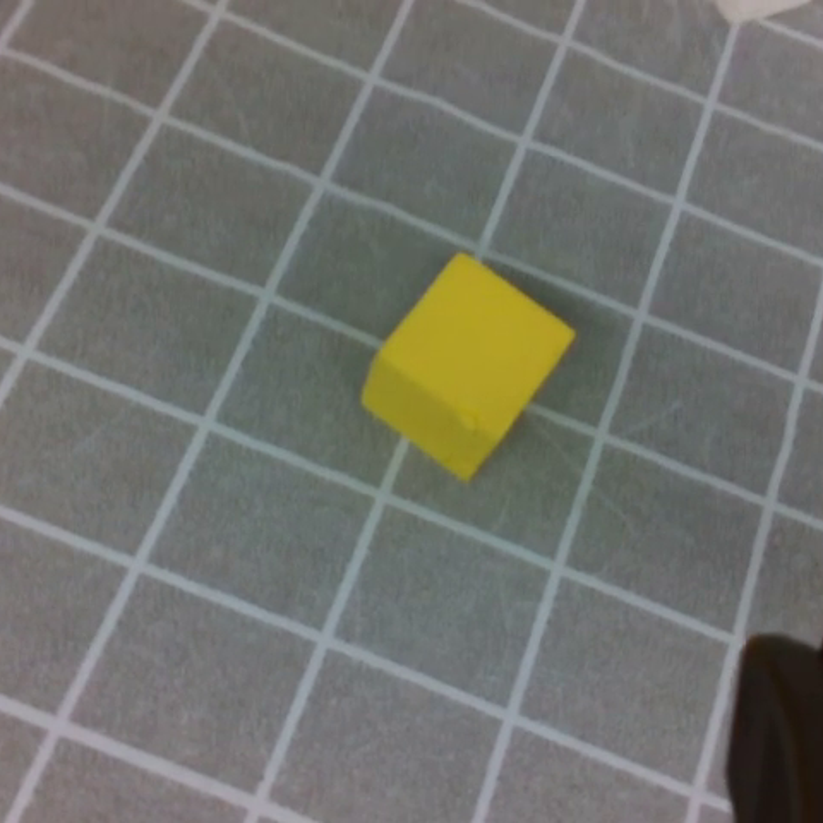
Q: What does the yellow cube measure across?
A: 3.4 centimeters
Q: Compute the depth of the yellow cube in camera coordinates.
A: 23.3 centimeters
